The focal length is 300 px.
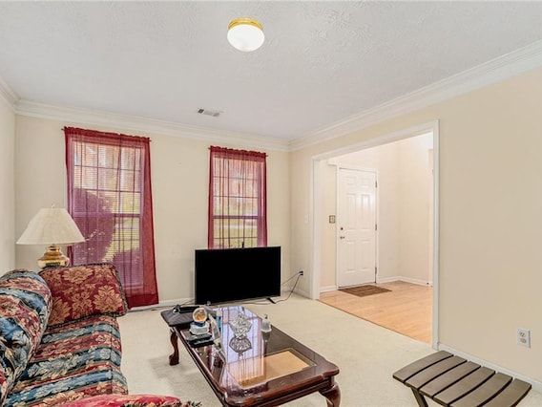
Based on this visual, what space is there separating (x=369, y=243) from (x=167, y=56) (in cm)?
467

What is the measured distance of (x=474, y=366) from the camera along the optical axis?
1973mm

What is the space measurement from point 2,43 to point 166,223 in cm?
248

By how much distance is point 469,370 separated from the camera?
1.92 m

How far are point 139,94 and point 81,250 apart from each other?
1.98 m

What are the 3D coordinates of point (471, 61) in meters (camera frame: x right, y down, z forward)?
(1.63, -1.15, 2.45)

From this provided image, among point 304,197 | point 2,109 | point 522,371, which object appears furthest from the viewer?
point 304,197

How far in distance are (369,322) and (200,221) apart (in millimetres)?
2618

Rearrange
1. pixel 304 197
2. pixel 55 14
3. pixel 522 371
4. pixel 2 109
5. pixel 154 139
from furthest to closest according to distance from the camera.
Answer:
pixel 304 197, pixel 154 139, pixel 2 109, pixel 522 371, pixel 55 14

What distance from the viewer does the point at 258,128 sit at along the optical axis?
14.4 ft

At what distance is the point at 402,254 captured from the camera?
6.04 m

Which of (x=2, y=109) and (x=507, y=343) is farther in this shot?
(x=2, y=109)

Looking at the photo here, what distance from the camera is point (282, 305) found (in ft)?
14.2

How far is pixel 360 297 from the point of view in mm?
4745

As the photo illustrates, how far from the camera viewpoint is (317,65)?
2533mm

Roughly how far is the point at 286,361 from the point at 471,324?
1806mm

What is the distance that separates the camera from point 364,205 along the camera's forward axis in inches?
223

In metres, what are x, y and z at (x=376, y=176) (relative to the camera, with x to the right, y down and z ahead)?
(2.03, -0.53, 5.83)

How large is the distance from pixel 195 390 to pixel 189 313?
66 cm

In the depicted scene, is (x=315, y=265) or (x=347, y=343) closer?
(x=347, y=343)

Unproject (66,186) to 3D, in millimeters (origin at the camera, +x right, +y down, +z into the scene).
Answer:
(-2439, -200, 3623)

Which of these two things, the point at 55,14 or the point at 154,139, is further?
the point at 154,139

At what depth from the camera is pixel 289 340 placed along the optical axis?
2160 millimetres
